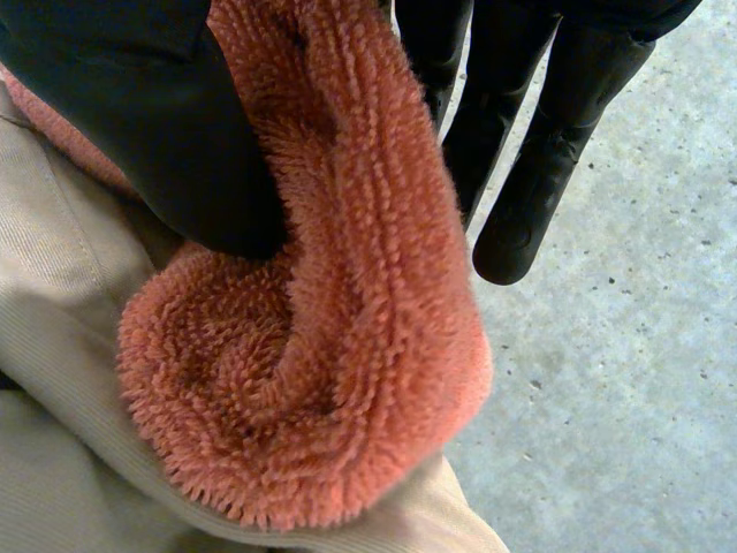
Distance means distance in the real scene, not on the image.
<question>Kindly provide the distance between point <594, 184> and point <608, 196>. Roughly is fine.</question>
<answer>The estimated distance from point <608, 196> to point <594, 184> is 2 cm.</answer>
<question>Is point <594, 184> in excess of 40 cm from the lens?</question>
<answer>yep</answer>
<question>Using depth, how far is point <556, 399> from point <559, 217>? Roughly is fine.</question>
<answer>Straight-line distance, point <556, 399> to point <559, 217>: 21 cm.</answer>
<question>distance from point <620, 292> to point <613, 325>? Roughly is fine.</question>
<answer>As the crow flies, point <620, 292> to point <613, 325> is 4 cm.</answer>
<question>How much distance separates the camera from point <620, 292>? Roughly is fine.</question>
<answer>The distance between the camera and point <620, 292> comes out to 50 cm.</answer>
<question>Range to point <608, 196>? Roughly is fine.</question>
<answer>From where the picture was taken, point <608, 196> is about 51 cm away.</answer>
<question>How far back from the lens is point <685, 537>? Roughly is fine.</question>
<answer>The picture puts point <685, 537> at a depth of 48 cm.</answer>
